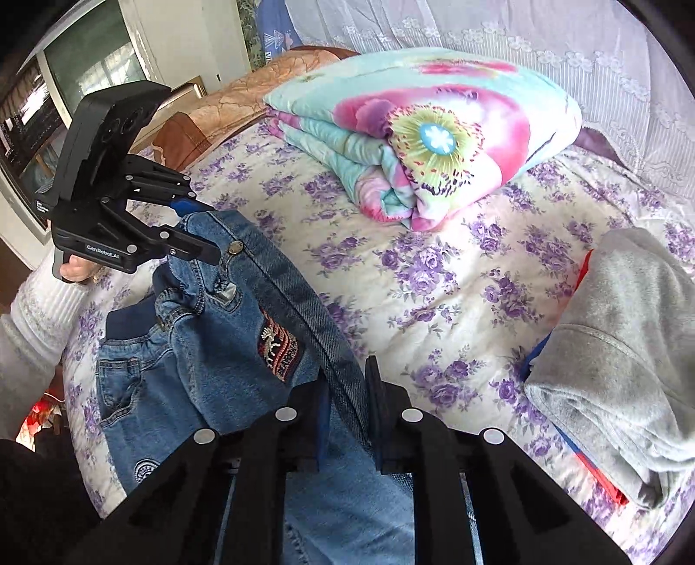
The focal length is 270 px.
The distance between the lens and point (x=167, y=376) is twenty-one centimetres.
Along the optical axis, point (x=252, y=202) is offset behind point (x=188, y=360) by twelve centimetres.
The distance from point (x=265, y=333) to point (x=164, y=240) is nine centimetres.
Measured from the camera, the closer of point (x=164, y=240) and point (x=468, y=342) is point (x=164, y=240).
The z-distance from the camera to point (x=265, y=333) is sixteen centimetres.
From the viewpoint of this photo, point (x=164, y=371) is twenty-one centimetres away.
